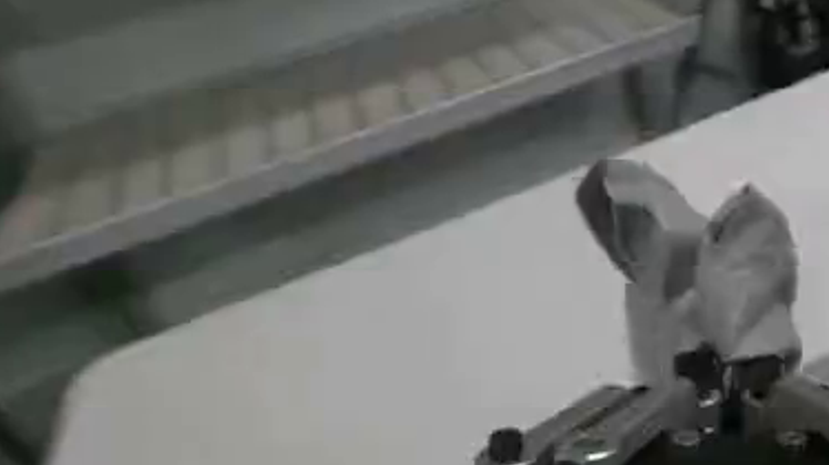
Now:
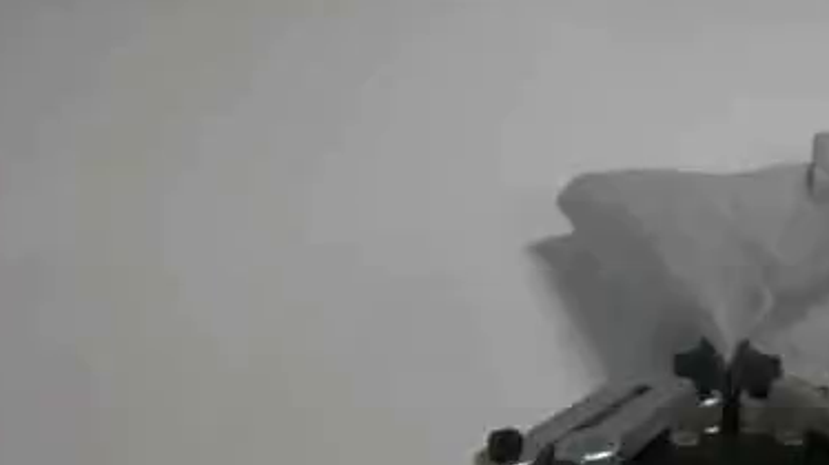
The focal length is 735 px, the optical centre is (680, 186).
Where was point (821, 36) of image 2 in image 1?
out of view
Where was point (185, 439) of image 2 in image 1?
out of view
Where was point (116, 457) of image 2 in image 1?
out of view
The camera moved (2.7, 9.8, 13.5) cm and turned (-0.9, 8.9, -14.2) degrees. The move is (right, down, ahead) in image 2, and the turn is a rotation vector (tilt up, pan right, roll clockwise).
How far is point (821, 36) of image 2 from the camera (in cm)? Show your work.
Match in image 1: out of view, so can't triangulate
Depth by eye ≈ 50.0 cm
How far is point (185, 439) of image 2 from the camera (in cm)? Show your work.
Match in image 1: out of view, so can't triangulate
Depth by eye ≈ 19.5 cm
